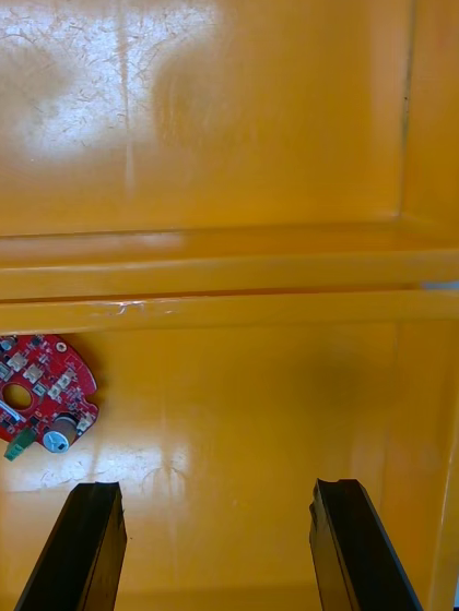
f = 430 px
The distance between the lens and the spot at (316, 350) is 269 millimeters.
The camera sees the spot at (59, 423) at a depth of 257 millimeters.
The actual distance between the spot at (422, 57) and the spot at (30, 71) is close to 203 millimeters.
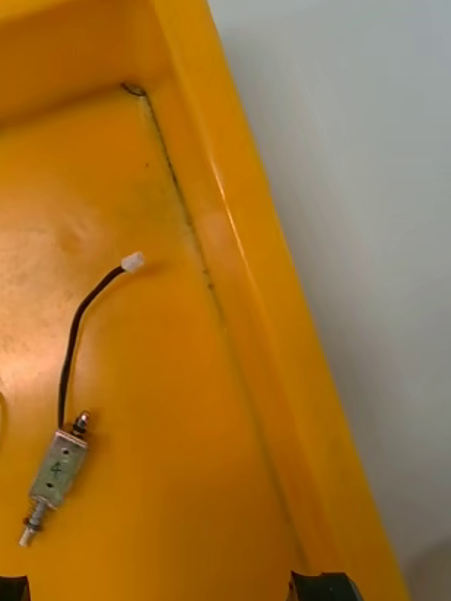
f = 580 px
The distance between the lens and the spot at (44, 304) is 239 millimeters.
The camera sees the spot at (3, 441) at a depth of 234 millimeters.
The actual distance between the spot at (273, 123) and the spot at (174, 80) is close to 74 millimeters.
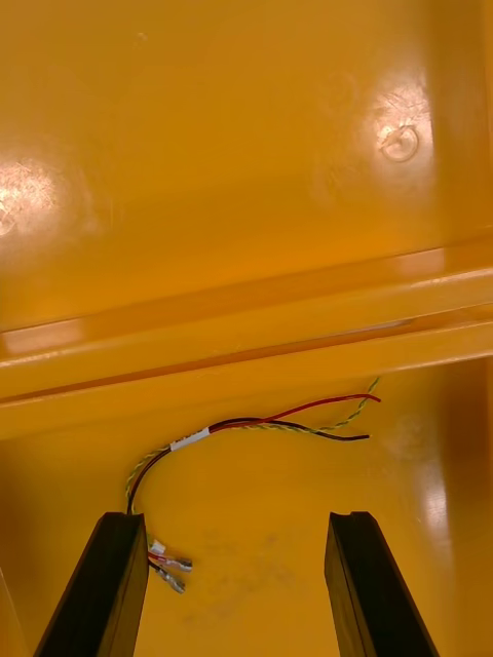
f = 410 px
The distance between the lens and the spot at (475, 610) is 260 millimeters.
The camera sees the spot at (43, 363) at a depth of 156 millimeters.
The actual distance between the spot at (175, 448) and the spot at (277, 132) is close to 176 millimeters.
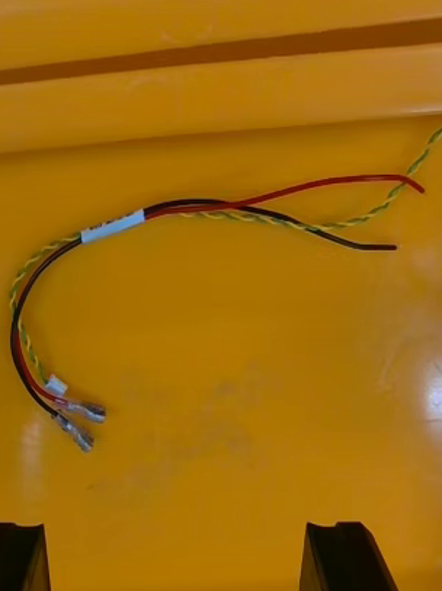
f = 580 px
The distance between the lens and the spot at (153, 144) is 190 millimeters.
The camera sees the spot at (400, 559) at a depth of 288 millimeters.
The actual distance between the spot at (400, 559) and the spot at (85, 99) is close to 263 millimeters.
